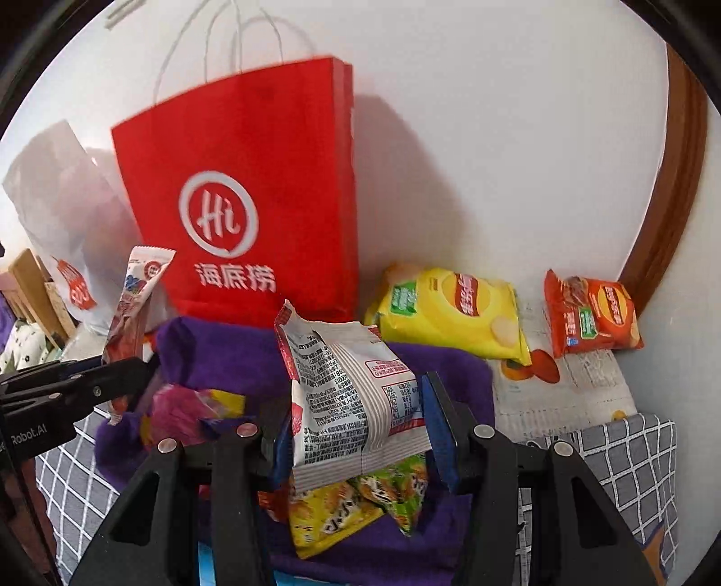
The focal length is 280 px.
Prompt: Estimate how far from the lens the surface at 358,443 is.
(A) 8.9 centimetres
(B) 12.9 centimetres
Response: A

Prompt: Say whether the surface at 553,421 is located less than 40 centimetres from the camera that shot this.
(A) No
(B) Yes
Response: B

Prompt: Compared with the surface at 265,205, is the surface at 588,369 farther from the camera?
(A) Yes
(B) No
Response: A

Prompt: Check whether the distance from the camera to the surface at 490,209 exceeds 70 centimetres.
(A) No
(B) Yes
Response: A

Prompt: Along the viewing direction, how far away is the surface at 225,164?
(A) 32.5 centimetres
(B) 61.1 centimetres
(C) 114.7 centimetres
(D) 17.3 centimetres
Response: D

Prompt: Estimate how far from the lens the surface at 506,316 is.
(A) 83.7 centimetres
(B) 49.0 centimetres
(C) 142.8 centimetres
(D) 28.7 centimetres
Response: D

